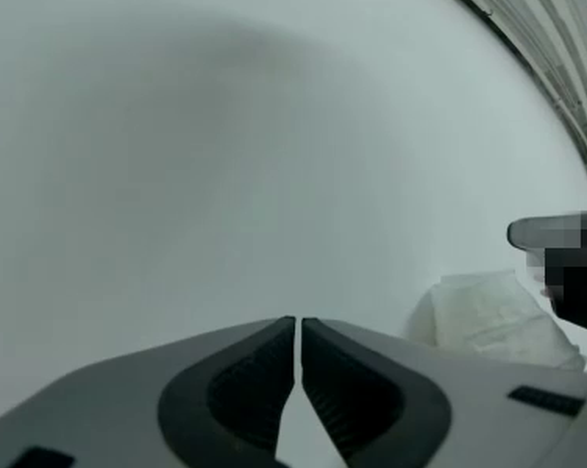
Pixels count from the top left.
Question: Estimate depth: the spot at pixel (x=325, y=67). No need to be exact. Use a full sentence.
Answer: The spot at pixel (x=325, y=67) lies at roughly 196mm from the camera.

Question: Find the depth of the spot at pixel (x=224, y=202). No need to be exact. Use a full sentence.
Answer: The z-distance from the camera to the spot at pixel (x=224, y=202) is 142mm.

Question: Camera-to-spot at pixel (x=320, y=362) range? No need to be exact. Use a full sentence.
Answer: From the viewpoint of this photo, the spot at pixel (x=320, y=362) is 90mm away.

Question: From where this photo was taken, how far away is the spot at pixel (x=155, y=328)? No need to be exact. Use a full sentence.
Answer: The estimated depth of the spot at pixel (x=155, y=328) from the camera is 116mm.

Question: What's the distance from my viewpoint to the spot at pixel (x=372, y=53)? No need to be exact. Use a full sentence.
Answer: The spot at pixel (x=372, y=53) has a depth from the camera of 233mm.

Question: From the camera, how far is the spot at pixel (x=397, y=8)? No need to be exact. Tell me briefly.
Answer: The scene depth at the spot at pixel (x=397, y=8) is 297mm.

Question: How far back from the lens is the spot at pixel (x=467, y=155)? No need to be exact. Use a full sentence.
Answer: The range from the camera to the spot at pixel (x=467, y=155) is 259mm.

